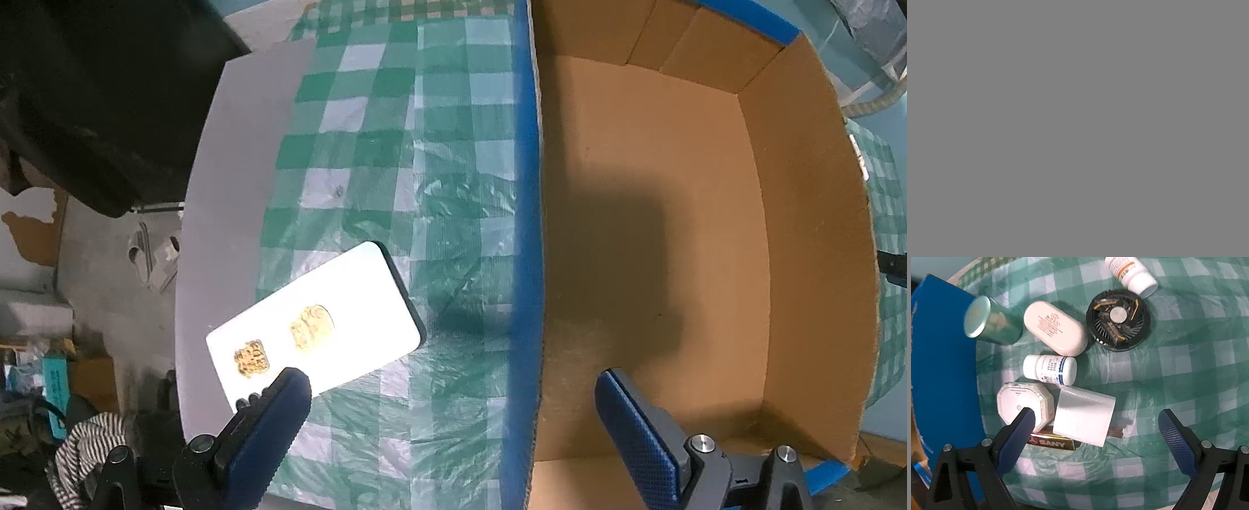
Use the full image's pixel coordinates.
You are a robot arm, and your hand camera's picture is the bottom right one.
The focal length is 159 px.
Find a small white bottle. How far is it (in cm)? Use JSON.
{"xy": [1051, 370], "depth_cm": 13.9}
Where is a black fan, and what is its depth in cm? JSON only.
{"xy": [1118, 318], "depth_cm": 13.1}
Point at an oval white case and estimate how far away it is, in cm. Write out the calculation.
Location: (1054, 329)
Edge pixels: (1045, 344), (1065, 313)
Size in pixels = sqrt((1065 - 1045)**2 + (344 - 313)**2) = 37 px
True size ~ 3.5 cm
Distance = focal length * true size / size in pixels = 159 * 3.5 / 37 = 15.0 cm
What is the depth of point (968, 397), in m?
0.160
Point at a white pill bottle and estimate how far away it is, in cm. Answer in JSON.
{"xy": [1128, 270], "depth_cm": 13.0}
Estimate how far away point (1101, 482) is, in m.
0.156
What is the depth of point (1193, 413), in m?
0.146
